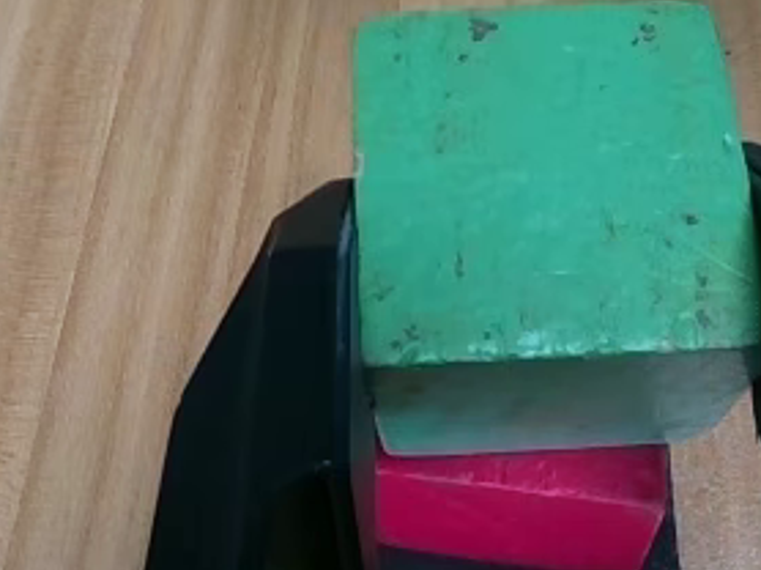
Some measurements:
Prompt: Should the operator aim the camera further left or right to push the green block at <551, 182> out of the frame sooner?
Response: left

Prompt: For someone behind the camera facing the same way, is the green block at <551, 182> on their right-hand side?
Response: yes

